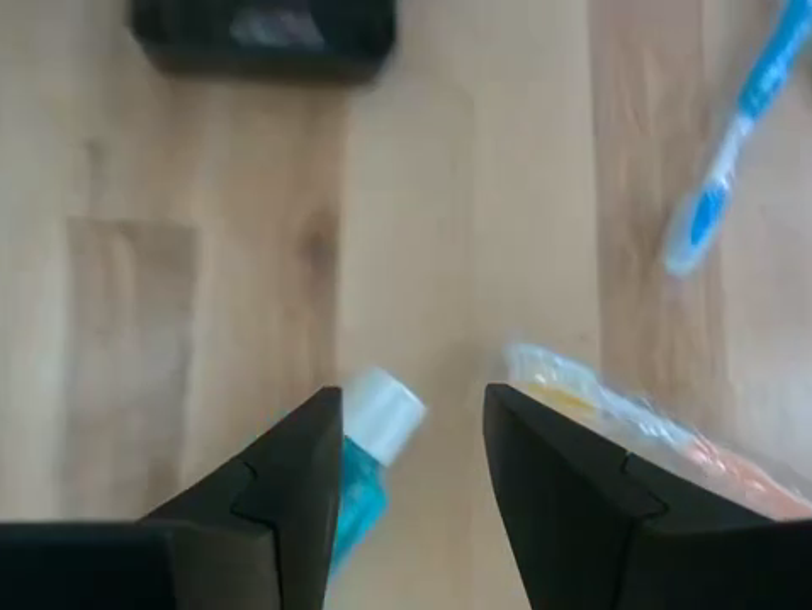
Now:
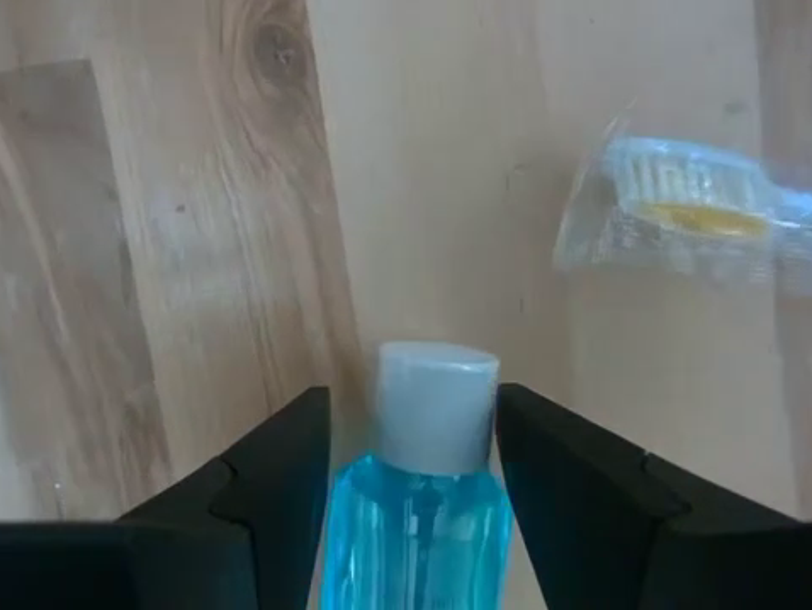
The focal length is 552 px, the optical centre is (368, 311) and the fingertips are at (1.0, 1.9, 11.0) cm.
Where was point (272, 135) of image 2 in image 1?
[303, 298]
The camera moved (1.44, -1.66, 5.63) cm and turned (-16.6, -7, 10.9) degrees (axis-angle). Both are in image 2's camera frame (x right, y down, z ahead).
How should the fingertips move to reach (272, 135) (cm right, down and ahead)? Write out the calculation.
In image 1: (303, 298)
Lens distortion: small
Without the rotation = (303, 298) rotated by (16.6, 7, -10.9) degrees = (352, 141)
Disparity in x = 352 - 272 = 80 px
Pixels from centre = 352 - 368 = -16 px
Depth = (focal length · move right - pixels from centre · move ahead) / disparity = (552 · 1.44 - (-16) · 5.63) / 80 = (794.88 - (-90.08)) / 80 = 884.96 / 80 = 11.1 cm
Right of the camera = (x - centre x) · depth / focal length = (272 - 368) · 11.1 / 552 = -1.9 cm
Down from the camera = (y - centre y) · depth / focal length = (135 - 311) · 11.1 / 552 = -3.5 cm
From the fingertips = (right, down, depth) - fingertips = (-1.9, -3.5, 11.1) - (1.0, 1.9, 11.0) = (-2.9, -5.4, 0.1) cm
Between the fingers? no
